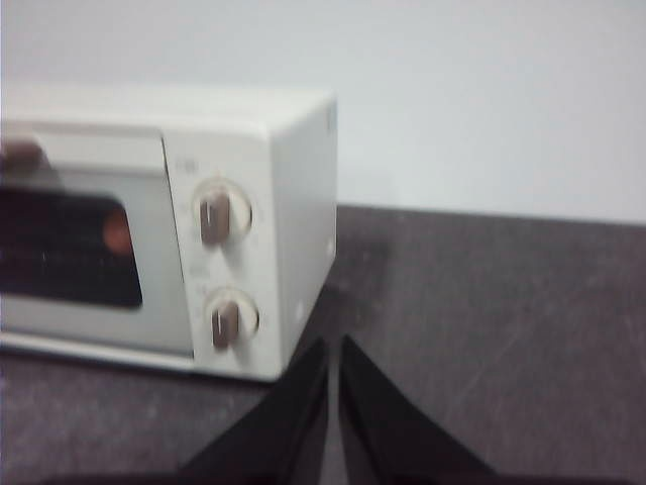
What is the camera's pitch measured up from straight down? 66°
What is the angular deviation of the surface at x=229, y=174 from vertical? 4°
